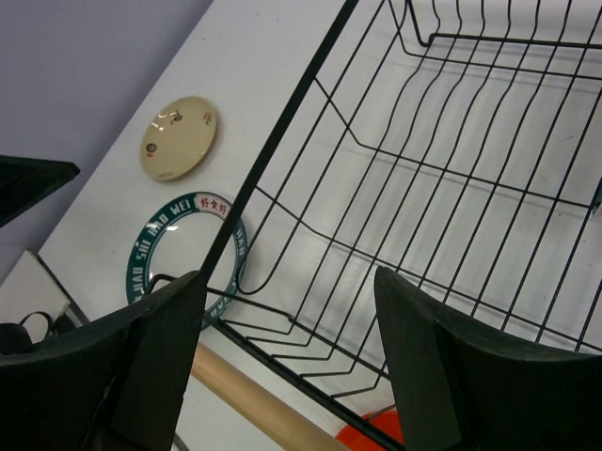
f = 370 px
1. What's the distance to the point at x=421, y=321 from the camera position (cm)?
9
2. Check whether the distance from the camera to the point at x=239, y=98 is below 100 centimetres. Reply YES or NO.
YES
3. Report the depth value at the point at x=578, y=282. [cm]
32
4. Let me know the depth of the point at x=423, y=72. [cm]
46
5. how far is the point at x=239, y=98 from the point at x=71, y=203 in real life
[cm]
39
